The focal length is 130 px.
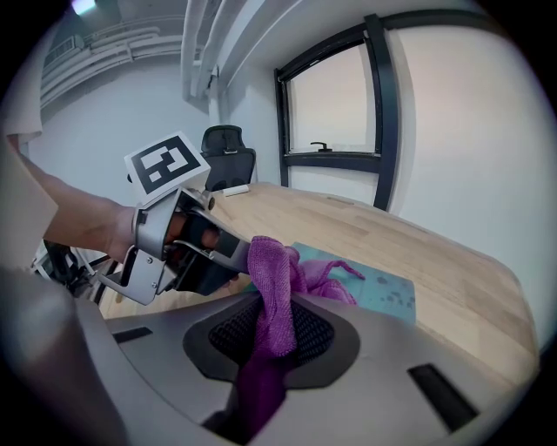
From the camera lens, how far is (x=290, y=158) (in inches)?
43.27

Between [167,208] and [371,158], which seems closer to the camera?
[167,208]

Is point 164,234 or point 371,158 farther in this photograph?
point 371,158

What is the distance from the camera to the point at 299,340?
0.08 metres

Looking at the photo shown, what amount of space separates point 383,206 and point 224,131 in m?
1.06

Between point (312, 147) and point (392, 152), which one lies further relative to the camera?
point (312, 147)

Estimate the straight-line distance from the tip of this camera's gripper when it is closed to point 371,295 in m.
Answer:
0.10

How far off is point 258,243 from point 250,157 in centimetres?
104.4

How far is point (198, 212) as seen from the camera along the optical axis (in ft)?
0.32

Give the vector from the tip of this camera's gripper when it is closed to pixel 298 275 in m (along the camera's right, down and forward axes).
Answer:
(0.024, -0.011, 0.000)

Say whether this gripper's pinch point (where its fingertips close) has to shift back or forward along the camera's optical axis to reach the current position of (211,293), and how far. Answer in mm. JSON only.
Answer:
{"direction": "forward", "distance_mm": 41}

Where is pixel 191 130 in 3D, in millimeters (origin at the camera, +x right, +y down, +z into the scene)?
(-1089, -1205, 1277)

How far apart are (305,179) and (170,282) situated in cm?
113.8

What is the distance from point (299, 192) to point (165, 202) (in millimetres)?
572

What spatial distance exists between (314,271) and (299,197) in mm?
461

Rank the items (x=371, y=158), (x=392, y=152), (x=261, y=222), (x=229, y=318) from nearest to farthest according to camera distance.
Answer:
(x=229, y=318) → (x=261, y=222) → (x=392, y=152) → (x=371, y=158)

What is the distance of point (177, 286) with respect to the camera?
0.405ft

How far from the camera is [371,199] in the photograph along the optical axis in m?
0.69

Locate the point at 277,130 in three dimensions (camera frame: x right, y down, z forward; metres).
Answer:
(-0.008, -0.846, 1.024)

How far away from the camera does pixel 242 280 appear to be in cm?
17.5

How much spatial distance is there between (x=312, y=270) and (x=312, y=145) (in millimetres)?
1061

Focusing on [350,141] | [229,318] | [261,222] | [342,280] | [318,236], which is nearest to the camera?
[229,318]

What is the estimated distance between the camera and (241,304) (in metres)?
0.08

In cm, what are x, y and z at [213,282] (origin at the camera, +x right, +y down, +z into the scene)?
(-7.7, 6.9, 14.2)

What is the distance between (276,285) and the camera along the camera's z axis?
0.10 m

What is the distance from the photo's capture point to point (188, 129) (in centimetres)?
125.0

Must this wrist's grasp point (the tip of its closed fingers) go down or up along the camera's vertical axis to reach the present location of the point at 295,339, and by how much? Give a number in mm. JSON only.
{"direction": "down", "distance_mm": 32}
